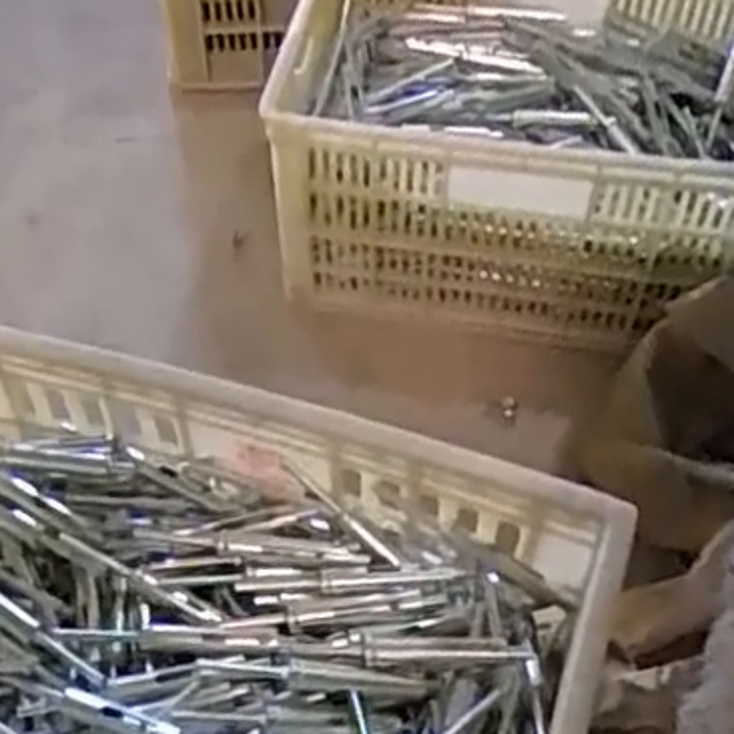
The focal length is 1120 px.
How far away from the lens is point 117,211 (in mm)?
1506

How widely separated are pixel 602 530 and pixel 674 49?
611 mm

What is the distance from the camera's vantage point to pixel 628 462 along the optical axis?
103.4 cm

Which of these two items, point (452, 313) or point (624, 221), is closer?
point (624, 221)

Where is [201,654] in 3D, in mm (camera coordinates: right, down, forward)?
(-104, 180, 703)

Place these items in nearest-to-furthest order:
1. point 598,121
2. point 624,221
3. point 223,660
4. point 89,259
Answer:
point 223,660 < point 624,221 < point 598,121 < point 89,259

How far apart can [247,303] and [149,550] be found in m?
0.69

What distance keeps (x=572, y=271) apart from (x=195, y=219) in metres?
0.59

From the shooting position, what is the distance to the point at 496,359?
3.853ft

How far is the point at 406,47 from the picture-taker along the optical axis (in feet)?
3.61

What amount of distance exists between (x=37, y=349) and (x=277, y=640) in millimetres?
248

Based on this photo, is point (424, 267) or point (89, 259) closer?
point (424, 267)

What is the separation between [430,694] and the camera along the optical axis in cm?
70.1

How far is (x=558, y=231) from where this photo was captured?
3.349 ft

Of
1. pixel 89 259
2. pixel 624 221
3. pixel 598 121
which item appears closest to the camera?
pixel 624 221

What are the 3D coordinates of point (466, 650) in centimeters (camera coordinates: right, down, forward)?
(6.1, 17.5, 69.8)

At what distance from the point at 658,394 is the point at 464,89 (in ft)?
1.12

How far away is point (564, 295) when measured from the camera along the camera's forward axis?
109.1 cm

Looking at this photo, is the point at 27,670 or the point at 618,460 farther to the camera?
the point at 618,460

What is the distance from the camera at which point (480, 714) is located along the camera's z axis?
676 mm

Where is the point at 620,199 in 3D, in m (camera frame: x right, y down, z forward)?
(0.219, -0.145, 0.975)

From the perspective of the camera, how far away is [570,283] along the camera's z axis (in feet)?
3.53

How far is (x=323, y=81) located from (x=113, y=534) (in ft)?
1.76
